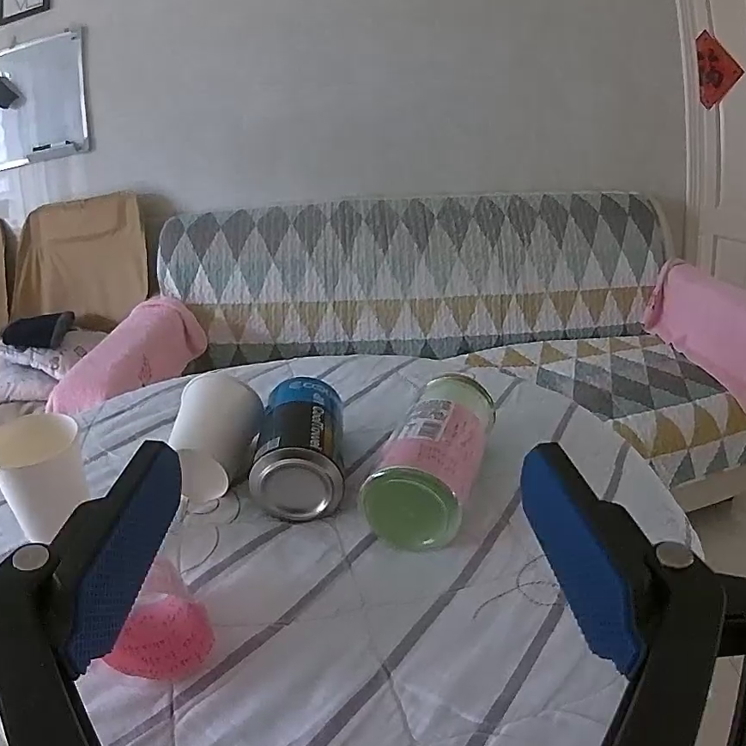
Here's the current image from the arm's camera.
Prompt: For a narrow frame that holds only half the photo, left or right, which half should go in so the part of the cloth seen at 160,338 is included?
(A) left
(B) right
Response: A

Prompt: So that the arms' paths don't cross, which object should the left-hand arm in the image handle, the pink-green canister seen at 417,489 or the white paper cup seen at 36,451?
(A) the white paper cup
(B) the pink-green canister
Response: A

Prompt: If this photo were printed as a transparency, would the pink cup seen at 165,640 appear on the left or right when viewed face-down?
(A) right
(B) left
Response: A

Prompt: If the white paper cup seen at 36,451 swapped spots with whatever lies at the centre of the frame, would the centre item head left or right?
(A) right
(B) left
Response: B

